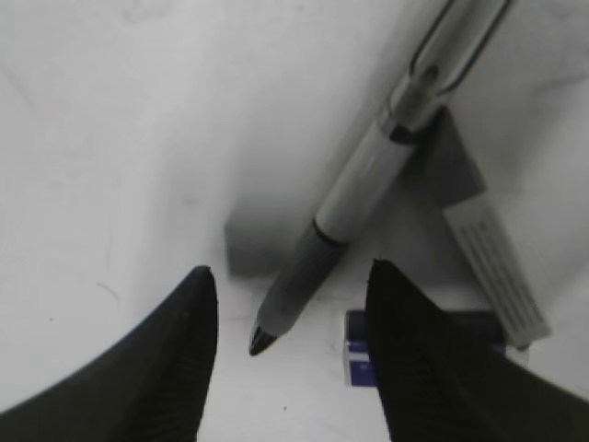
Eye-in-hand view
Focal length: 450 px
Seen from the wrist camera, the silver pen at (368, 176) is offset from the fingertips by 18 mm to the right.
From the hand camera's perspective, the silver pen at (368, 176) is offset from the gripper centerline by 35 mm up.
